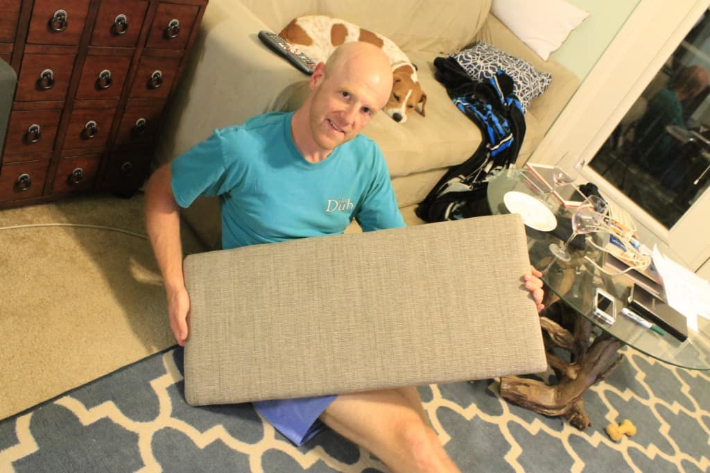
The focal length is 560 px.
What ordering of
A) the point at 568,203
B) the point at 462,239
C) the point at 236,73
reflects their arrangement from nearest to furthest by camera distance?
the point at 462,239, the point at 236,73, the point at 568,203

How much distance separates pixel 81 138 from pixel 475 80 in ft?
7.31

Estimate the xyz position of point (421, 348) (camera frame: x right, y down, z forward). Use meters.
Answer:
(0.16, 0.26, 1.30)

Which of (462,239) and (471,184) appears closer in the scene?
(462,239)

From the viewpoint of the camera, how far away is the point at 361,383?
1.31 metres

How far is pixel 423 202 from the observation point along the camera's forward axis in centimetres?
278

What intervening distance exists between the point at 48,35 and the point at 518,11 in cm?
291

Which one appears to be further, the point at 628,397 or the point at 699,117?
the point at 699,117

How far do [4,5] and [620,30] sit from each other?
331 cm

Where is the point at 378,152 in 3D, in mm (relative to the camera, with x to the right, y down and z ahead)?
(64, -227, 1500)

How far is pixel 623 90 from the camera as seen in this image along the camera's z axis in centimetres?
355

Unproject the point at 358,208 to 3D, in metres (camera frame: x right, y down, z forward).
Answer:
(0.01, -0.08, 1.58)

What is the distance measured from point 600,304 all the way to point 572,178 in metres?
0.73

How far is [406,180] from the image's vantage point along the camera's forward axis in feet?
8.31

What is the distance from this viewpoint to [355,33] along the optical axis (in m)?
2.54

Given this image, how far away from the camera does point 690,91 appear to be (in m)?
3.35

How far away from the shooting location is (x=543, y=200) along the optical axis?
2.27 meters

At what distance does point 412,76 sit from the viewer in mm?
2639

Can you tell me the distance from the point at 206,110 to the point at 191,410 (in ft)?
2.97

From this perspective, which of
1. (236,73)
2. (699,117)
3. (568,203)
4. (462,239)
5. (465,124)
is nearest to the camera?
(462,239)

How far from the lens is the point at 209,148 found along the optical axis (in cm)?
133

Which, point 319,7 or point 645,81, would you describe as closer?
point 319,7

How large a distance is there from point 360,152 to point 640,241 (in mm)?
1396
